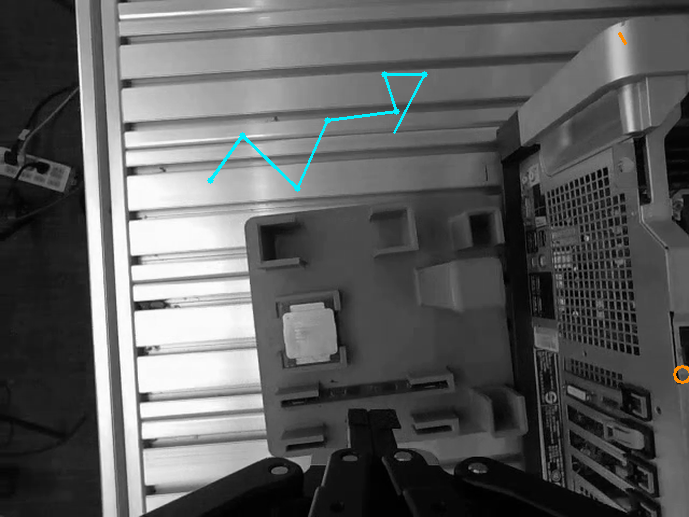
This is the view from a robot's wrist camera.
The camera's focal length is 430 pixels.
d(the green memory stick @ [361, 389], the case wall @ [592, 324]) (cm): 18.1
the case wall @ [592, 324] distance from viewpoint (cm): 27.6
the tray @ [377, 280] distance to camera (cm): 36.8
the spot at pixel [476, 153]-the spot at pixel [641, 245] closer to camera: spot at pixel [641, 245]
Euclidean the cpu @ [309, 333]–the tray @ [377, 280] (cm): 7.3
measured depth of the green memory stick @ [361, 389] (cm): 35.8
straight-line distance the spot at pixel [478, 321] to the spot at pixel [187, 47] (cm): 35.3
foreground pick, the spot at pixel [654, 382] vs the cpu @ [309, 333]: spot at pixel [654, 382]
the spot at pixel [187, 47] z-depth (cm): 37.8
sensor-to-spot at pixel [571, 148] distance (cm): 28.9
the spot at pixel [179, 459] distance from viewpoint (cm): 36.5
